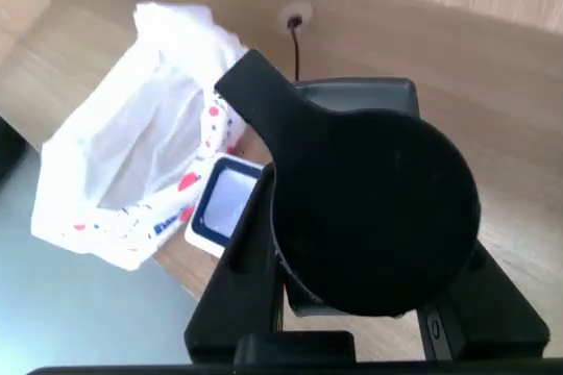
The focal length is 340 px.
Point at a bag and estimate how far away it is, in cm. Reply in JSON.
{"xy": [130, 149], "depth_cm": 50.3}
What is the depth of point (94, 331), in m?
1.298
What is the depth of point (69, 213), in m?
0.409
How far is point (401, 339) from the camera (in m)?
0.320
